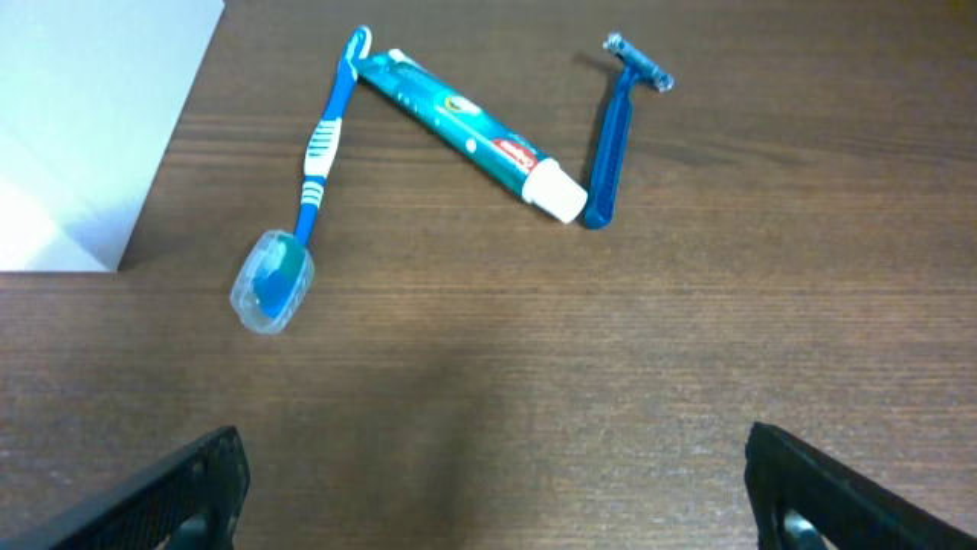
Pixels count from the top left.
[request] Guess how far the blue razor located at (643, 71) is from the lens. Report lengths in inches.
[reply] 10.5
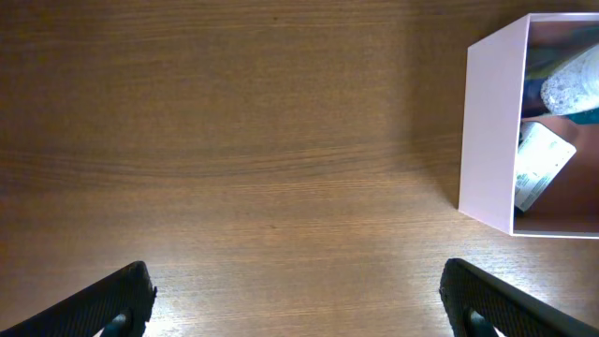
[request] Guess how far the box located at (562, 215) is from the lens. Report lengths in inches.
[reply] 13.6
